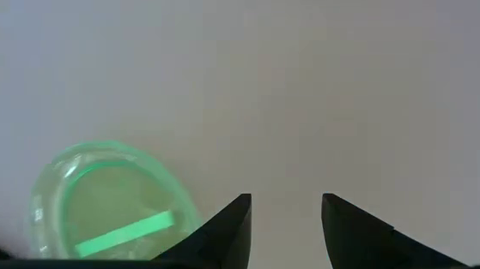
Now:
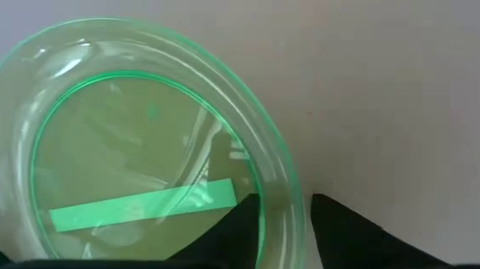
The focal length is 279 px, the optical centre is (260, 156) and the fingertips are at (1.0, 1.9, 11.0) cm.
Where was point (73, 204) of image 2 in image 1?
[87, 241]
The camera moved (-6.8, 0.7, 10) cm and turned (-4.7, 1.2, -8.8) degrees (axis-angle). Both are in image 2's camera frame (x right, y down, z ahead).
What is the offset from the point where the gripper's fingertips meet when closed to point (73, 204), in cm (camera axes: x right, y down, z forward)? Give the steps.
In image 1: (87, 241)
Lens distortion: small, but the parallax is too slight for a reliable depth
Depth by eye: about 12.9 cm
Right of the camera = (x - centre x) * depth / focal length = (73 - 260) * 12.9 / 279 = -8.6 cm
Down from the camera = (y - centre y) * depth / focal length = (204 - 156) * 12.9 / 279 = 2.2 cm
Offset = (right, down, depth) - fingertips = (-8.6, 2.2, 12.9) - (1.0, 1.9, 11.0) = (-9.6, 0.3, 1.9) cm
Between the fingers? no
